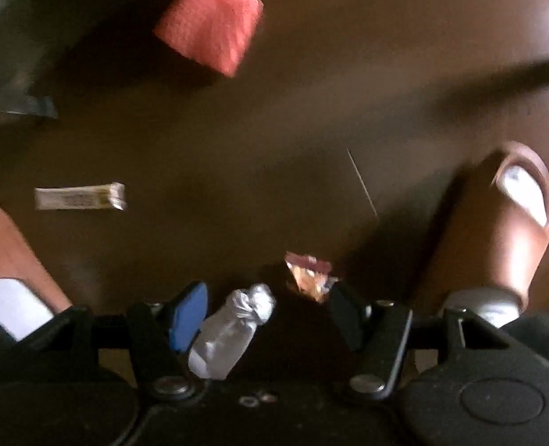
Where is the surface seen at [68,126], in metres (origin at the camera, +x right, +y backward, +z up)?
(-0.252, -0.336, 0.115)

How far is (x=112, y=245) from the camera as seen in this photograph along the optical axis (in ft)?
1.172

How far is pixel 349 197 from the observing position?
311mm

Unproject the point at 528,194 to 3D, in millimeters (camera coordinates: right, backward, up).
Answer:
(224, -228, 23)

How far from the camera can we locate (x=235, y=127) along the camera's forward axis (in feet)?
1.023

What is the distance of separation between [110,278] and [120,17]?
0.313 metres

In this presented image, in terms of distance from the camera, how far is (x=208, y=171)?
1.066ft

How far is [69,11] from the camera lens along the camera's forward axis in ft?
0.781

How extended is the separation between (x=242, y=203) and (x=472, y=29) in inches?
12.06

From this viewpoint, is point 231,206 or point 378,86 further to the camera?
point 231,206

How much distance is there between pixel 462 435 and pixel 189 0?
0.367 metres

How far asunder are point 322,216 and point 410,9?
232mm

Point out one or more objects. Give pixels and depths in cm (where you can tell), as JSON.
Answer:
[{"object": "thin stick", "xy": [362, 184], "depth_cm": 30.7}, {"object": "floor", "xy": [396, 168], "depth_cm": 29.8}, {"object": "folded red-orange cloth", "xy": [210, 24], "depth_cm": 27.7}, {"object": "crumpled silver wrapper", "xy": [233, 332]}, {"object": "small orange snack wrapper", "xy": [307, 276], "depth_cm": 30.4}]

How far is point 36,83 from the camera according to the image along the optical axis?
1.009 feet

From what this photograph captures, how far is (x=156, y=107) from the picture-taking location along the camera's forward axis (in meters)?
0.318

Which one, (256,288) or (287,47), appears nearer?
(287,47)

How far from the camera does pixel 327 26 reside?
27.7 cm
